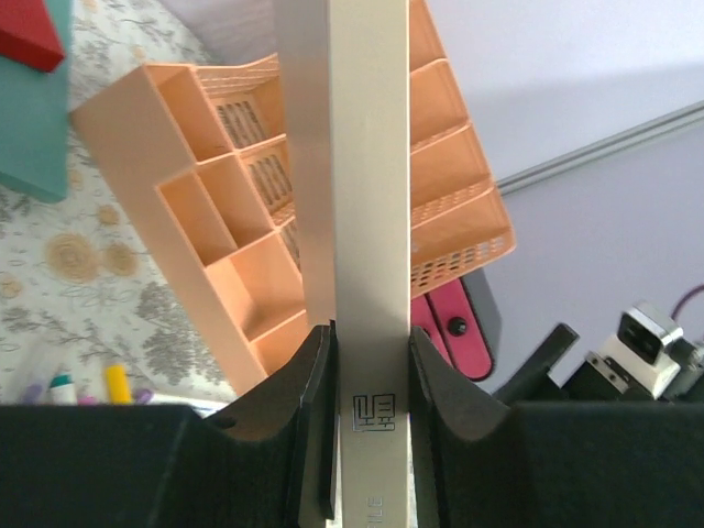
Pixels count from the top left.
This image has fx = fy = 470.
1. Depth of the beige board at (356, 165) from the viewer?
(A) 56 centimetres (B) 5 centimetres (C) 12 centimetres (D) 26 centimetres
(C) 12 centimetres
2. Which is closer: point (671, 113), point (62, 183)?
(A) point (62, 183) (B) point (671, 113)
(A) point (62, 183)
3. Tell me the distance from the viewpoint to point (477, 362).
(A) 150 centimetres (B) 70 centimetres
(B) 70 centimetres
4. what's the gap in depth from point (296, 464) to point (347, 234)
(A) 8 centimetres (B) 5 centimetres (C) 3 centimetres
(B) 5 centimetres
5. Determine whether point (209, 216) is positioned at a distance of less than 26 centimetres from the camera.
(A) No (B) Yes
(A) No
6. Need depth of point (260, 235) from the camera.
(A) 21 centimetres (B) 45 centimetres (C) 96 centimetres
(B) 45 centimetres
